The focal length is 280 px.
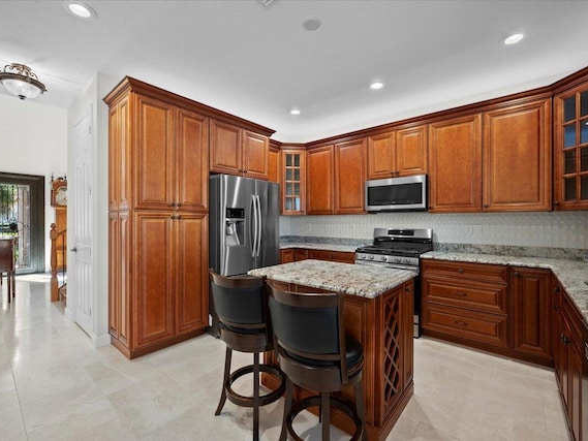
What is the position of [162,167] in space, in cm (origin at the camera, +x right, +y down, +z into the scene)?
(-132, -53, 289)

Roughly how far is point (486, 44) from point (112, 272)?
410cm

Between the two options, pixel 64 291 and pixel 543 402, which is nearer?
pixel 543 402

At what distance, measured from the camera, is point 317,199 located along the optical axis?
4598 mm

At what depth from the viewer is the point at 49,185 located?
6.65 metres

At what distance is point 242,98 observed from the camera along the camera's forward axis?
3.64 meters

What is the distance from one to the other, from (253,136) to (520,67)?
3004mm

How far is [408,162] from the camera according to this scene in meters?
3.64

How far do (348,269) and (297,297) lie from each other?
3.12ft

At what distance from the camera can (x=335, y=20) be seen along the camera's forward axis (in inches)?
83.2

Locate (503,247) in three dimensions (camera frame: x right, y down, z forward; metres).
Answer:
(2.40, 0.31, 3.20)

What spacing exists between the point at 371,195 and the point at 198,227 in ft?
7.59

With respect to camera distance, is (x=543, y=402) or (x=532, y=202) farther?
(x=532, y=202)

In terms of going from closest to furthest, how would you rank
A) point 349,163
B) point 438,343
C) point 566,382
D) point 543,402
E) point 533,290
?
1. point 566,382
2. point 543,402
3. point 533,290
4. point 438,343
5. point 349,163

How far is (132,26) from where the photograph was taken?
2220mm

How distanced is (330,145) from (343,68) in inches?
64.8

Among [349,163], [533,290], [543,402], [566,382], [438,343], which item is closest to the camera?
[566,382]

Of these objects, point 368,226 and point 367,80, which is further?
point 368,226

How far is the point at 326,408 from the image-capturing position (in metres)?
1.35

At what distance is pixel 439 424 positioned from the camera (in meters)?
1.81

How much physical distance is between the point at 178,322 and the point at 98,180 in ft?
5.60

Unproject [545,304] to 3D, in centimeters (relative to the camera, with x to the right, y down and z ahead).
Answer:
(224, 75, 249)

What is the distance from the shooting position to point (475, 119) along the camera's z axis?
315cm
